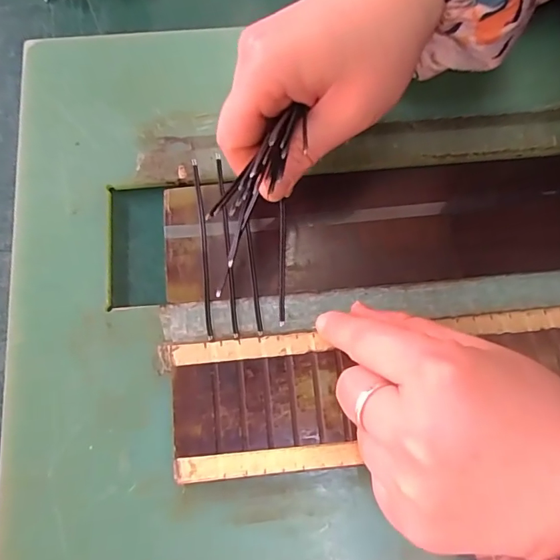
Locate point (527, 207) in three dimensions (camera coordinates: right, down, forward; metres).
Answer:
(0.136, -0.040, 0.258)

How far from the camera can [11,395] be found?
22.5 cm

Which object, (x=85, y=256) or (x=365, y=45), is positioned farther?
(x=85, y=256)

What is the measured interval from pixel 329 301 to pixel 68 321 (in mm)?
133

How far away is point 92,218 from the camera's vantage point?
10.03 inches

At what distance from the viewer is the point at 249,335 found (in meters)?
0.237

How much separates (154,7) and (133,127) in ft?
0.294

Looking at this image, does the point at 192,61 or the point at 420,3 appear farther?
the point at 192,61

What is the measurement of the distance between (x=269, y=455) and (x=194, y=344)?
64 millimetres

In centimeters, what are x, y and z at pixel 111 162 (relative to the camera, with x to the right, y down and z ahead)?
(-9.4, -6.6, 26.3)

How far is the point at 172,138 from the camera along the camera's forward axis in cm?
26.6

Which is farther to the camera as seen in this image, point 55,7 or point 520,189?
point 55,7

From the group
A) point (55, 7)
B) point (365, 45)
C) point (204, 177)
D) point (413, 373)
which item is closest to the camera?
point (413, 373)

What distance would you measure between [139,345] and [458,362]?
15.3 cm

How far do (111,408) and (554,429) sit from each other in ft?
0.616

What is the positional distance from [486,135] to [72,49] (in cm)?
24.9

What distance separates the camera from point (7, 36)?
28.8cm

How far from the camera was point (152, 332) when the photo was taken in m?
0.238

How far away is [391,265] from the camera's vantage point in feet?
0.820

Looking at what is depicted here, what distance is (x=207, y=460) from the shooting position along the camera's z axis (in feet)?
0.712

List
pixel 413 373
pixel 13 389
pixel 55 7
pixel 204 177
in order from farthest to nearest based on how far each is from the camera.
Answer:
1. pixel 55 7
2. pixel 204 177
3. pixel 13 389
4. pixel 413 373

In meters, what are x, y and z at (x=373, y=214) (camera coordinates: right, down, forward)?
(0.051, -0.036, 0.257)

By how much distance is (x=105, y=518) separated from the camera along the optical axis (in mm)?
215
